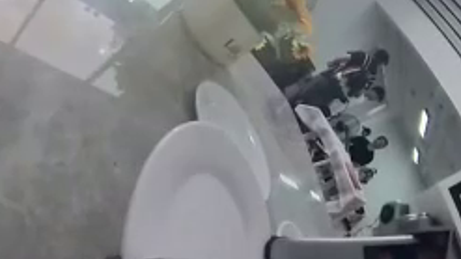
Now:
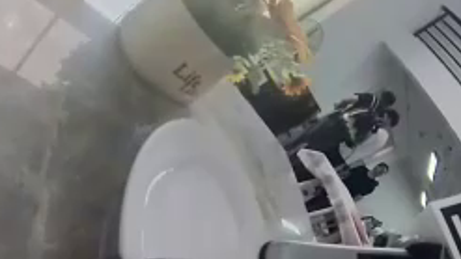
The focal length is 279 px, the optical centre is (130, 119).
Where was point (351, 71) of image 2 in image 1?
[345, 30]
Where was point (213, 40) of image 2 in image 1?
[250, 22]
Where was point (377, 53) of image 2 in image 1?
[370, 12]
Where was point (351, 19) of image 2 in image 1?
out of view
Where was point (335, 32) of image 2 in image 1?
out of view
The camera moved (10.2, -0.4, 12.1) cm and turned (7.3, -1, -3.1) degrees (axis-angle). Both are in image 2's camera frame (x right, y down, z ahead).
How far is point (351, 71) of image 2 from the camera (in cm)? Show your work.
Match in image 1: (345, 30)
Lens distortion: too large to triangulate
Estimated depth ~ 384.2 cm
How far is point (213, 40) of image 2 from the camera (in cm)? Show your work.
Match in image 1: (250, 22)
Lens distortion: too large to triangulate
Estimated depth ~ 25.5 cm
